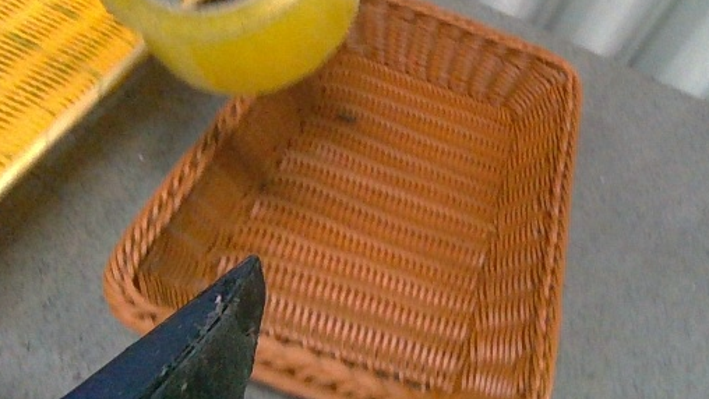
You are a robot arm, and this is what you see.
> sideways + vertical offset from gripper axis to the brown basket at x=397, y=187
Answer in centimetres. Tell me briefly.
Move 4.1 centimetres to the left and 16.8 centimetres down.
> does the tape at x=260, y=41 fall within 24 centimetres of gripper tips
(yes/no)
Yes
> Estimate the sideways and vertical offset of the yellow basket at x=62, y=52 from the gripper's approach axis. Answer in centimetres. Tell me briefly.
Shift 29.3 centimetres to the left and 7.7 centimetres down.
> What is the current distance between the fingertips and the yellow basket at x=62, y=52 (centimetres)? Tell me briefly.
About 44.0 centimetres.
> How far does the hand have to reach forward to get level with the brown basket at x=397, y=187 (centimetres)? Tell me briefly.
Estimated 27.2 centimetres.
